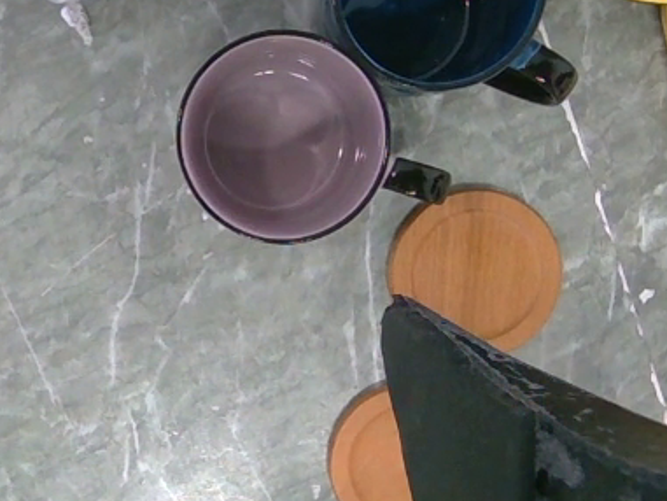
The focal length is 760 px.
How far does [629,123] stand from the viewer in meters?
0.42

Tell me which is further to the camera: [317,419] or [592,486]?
[317,419]

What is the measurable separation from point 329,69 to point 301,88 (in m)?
0.04

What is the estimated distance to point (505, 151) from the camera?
0.42 m

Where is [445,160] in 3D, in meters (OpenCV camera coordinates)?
(0.057, -0.048, 0.414)

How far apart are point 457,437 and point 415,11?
324mm

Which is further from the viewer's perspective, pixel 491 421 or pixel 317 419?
pixel 317 419

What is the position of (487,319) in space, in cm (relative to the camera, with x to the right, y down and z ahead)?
(7.9, 3.6, 42.3)

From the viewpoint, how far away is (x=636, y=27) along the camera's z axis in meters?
0.42

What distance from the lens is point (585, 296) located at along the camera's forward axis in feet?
1.42

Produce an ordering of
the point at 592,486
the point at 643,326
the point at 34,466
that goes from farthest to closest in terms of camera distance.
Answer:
1. the point at 643,326
2. the point at 34,466
3. the point at 592,486

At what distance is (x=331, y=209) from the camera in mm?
346

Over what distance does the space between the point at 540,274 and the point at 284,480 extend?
17.7 centimetres

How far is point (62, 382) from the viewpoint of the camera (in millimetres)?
400

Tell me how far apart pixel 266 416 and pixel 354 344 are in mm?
62

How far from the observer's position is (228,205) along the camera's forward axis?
35.0 cm

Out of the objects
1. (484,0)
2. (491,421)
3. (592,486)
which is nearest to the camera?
(592,486)

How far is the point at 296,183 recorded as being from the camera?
39.6 centimetres

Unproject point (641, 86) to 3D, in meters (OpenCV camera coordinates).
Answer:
(0.158, -0.086, 0.424)

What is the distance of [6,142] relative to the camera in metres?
0.38

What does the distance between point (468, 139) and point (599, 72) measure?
0.249 ft

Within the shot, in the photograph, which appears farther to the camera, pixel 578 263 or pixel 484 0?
pixel 578 263

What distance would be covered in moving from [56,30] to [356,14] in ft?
0.52
